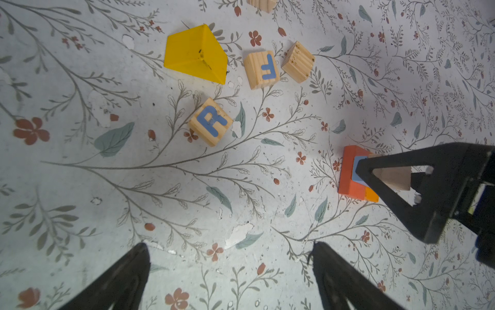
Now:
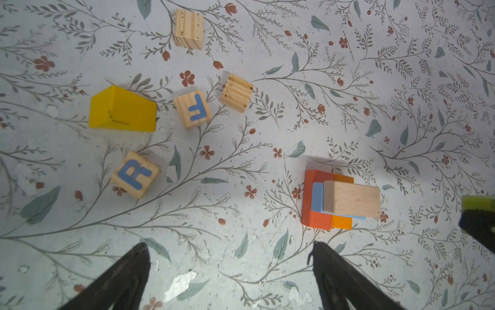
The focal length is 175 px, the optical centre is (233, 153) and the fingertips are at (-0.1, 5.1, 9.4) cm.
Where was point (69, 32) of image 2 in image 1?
out of view
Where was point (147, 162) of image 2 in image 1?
[222, 111]
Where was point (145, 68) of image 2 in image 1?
[219, 18]
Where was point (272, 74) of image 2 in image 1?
[325, 52]
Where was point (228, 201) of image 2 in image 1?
[282, 164]
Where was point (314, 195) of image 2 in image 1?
[355, 167]
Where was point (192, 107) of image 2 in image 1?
[264, 66]
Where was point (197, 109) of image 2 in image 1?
[268, 69]
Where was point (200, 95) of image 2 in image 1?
[272, 56]
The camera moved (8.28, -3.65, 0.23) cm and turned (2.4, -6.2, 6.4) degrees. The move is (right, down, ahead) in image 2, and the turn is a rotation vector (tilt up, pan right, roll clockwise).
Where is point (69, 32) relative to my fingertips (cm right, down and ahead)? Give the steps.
Same point in image 1: out of view, so can't triangulate
Depth ≈ 16.9 cm
Right of the camera ≈ -15.9 cm
Down from the camera ≈ -11.0 cm
Offset = (right, down, depth) - fingertips = (-15.9, -11.0, 16.9) - (-0.1, 5.1, 9.4) = (-15.8, -16.1, 7.5) cm
Between the fingers? no
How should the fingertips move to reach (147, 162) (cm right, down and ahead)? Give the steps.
Same point in image 1: (222, 111)
Lens distortion: small
Without the rotation = (222, 111) rotated by (-2.4, 6.2, -6.4) degrees = (237, 119)
Disparity in x = 237 - 147 = 90 px
Pixels from centre = 237 - 233 = 4 px
Depth = (focal length × move right - pixels from centre × move ahead) / disparity = (175 × 8.28 - 4 × 0.23) / 90 = (1449 - 0.92) / 90 = 1448.08 / 90 = 16.1 cm
Right of the camera = (x - centre x) × depth / focal length = (147 - 233) × 16.1 / 175 = -7.9 cm
Down from the camera = (y - centre y) × depth / focal length = (162 - 153) × 16.1 / 175 = 0.8 cm
Offset = (right, down, depth) - fingertips = (-7.9, 0.8, 16.1) - (-0.1, 5.1, 9.4) = (-7.8, -4.3, 6.7) cm
Between the fingers? no
